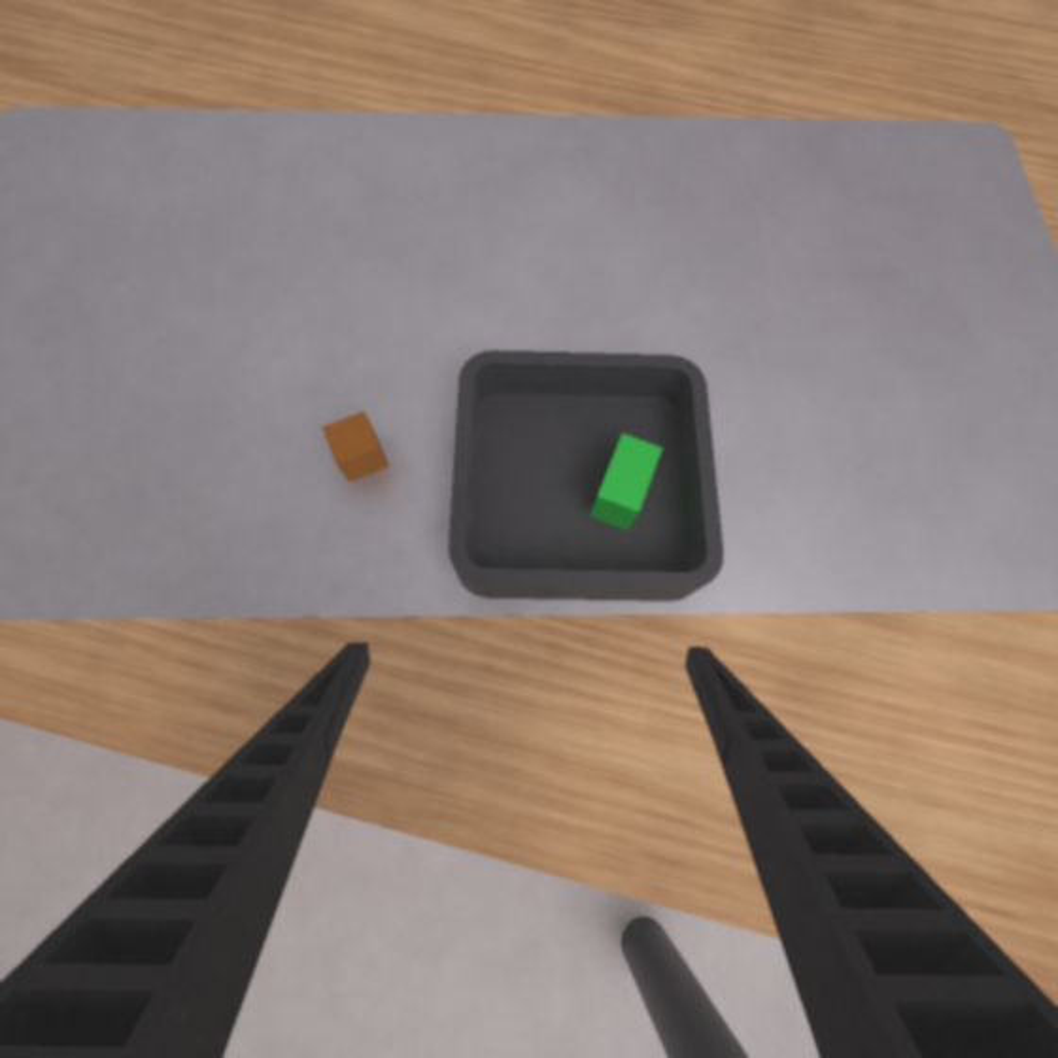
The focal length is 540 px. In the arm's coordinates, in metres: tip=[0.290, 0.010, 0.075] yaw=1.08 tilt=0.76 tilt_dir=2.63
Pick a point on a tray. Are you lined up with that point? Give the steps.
Tray: pixel (560, 473)
Going straight down, the gripper lands at: (522, 674)
Offset right in the image ≈ 0.017 m
Offset up in the image ≈ 0.099 m
Image right, in the arm's axes = (cos(yaw), sin(yaw)) = (cos(1.08), sin(1.08)) = (0.471, 0.882)
Image up, in the arm's axes = (-sin(yaw), cos(yaw)) = (-0.882, 0.471)
Move = offset right × image right + offset up × image up = 0.017 × (0.471, 0.882) + 0.099 × (-0.882, 0.471) = (-0.079, 0.062) m
Target = tip + move = (0.290, 0.010) + (-0.079, 0.062) = (0.211, 0.072) m
Length of the move = √((-0.079)² + 0.062²) = 0.100 m
Lined up (within 0.02 m)? 0.100 ≥ 0.02, so no
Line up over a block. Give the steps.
Block: pixel (626, 482)
Going straight down, the gripper lands at: (522, 674)
Offset right in the image ≈ 0.045 m
Offset up in the image ≈ 0.083 m
Image right, in the arm's axes = (cos(yaw), sin(yaw)) = (cos(1.08), sin(1.08)) = (0.471, 0.882)
Image up, in the arm's axes = (-sin(yaw), cos(yaw)) = (-0.882, 0.471)
Move = offset right × image right + offset up × image up = 0.045 × (0.471, 0.882) + 0.083 × (-0.882, 0.471) = (-0.052, 0.079) m
Target = tip + move = (0.290, 0.010) + (-0.052, 0.079) = (0.238, 0.089) m
Length of the move = √((-0.052)² + 0.079²) = 0.095 m
Lined up to begin with (within 0.02 m)? 0.095 ≥ 0.02, so no
